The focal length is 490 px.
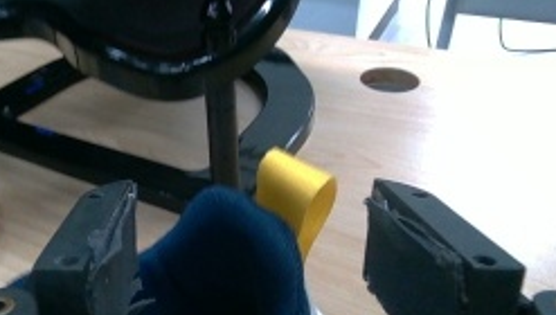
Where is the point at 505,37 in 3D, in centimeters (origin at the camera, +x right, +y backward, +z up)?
(88.0, -208.9, 46.8)

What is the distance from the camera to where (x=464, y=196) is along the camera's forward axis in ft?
1.037

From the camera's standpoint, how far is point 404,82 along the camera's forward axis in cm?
44.5

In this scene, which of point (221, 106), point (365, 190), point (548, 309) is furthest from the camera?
point (365, 190)

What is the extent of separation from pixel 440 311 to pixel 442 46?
70.20 inches

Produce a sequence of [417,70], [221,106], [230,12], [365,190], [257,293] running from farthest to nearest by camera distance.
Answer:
[417,70], [365,190], [221,106], [230,12], [257,293]

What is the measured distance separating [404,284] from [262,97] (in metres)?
0.332

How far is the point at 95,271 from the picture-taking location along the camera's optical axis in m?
0.068

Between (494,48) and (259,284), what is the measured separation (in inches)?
84.25

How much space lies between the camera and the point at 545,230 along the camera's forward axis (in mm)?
293

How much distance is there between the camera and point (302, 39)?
522 mm

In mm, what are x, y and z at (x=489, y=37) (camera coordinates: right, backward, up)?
(793, -2015, 454)

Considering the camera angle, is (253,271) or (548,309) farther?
(253,271)

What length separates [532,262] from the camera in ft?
0.896

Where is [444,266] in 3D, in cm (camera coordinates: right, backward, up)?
(2.5, -7.7, -1.7)

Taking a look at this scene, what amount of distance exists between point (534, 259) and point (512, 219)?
3.2 cm

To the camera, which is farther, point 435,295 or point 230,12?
point 230,12

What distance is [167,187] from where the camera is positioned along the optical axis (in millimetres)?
299

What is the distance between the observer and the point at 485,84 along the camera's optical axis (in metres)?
0.439

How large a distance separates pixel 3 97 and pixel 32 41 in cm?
16.2

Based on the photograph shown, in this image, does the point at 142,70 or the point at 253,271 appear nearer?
the point at 253,271

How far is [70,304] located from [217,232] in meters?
0.081

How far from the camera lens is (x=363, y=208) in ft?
1.000
